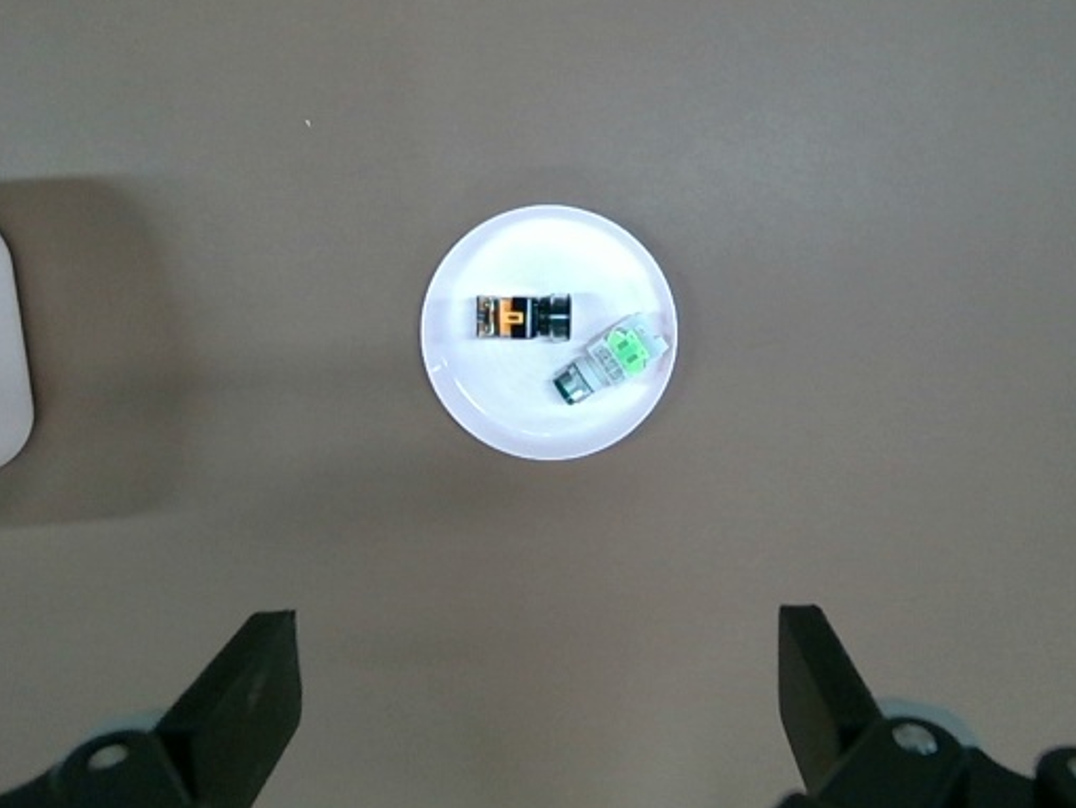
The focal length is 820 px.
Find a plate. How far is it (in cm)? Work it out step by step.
Location: (536, 249)
Edge pixels: (420, 332), (676, 332)
Size in pixels = 676 - 420 = 256 px
Actual size ≈ 18.3 cm
Distance from the camera = focal length · actual size / size in pixels = 820 · 18.3 / 256 = 58.6 cm
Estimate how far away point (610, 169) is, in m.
0.592
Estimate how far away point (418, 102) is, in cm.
58.7
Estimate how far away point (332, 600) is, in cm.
62.5
